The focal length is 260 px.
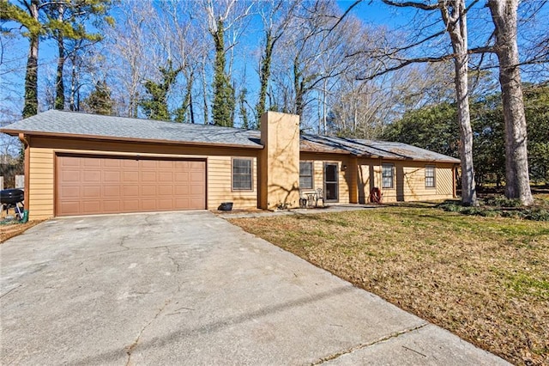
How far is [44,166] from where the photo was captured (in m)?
7.21

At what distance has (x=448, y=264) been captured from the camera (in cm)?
367

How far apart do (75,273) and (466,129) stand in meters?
11.8

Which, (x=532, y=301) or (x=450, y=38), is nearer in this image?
(x=532, y=301)

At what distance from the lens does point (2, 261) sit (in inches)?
147

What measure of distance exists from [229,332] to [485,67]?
39.7ft

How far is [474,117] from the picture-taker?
17188 mm

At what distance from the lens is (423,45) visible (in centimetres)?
981

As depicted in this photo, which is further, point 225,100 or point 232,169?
point 225,100

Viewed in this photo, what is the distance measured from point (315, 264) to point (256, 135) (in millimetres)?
8470

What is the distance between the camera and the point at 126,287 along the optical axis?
2873mm

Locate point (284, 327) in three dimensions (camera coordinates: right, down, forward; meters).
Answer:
(0.08, 1.19, 2.10)

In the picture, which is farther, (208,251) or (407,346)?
(208,251)

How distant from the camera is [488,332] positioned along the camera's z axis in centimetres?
203

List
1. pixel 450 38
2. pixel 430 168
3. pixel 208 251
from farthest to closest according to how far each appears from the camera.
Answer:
pixel 430 168, pixel 450 38, pixel 208 251

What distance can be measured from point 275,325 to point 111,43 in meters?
21.4

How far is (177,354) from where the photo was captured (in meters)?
1.77

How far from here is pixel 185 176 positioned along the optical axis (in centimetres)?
903

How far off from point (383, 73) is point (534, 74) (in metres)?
4.70

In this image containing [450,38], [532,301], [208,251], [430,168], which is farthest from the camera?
[430,168]

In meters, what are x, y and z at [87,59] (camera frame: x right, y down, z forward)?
(-12.67, -8.36, 17.33)

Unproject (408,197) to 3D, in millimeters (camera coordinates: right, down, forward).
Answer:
(6956, 733, 13219)

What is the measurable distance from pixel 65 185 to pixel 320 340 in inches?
340
